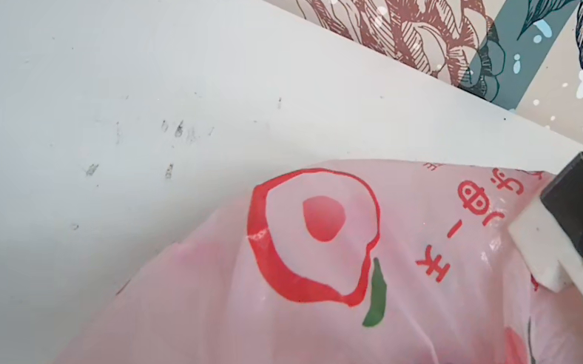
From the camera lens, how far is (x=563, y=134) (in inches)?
24.09

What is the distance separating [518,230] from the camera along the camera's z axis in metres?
0.19

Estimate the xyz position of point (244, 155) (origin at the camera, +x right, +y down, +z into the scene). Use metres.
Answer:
(-0.029, -0.019, 0.377)

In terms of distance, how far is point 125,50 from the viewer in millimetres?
406

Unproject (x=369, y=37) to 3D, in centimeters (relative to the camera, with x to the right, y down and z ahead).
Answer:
(9.0, -15.5, 55.9)

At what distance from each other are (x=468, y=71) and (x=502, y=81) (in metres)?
0.05

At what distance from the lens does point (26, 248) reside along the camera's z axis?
289mm

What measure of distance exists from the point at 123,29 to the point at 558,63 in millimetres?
472

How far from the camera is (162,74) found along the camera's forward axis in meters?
0.40

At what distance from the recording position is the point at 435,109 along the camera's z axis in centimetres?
51.5

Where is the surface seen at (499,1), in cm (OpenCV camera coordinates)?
(23.5, -19.1, 51.5)

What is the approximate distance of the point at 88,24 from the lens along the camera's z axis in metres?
0.41

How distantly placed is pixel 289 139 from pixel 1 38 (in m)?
0.19

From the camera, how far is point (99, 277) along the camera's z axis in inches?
11.42

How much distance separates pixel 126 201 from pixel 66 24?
155mm

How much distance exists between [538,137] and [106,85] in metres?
0.46

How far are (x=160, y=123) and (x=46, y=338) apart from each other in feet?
0.48

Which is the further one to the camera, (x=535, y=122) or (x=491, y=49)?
(x=535, y=122)

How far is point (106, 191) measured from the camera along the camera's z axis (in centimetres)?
32.3
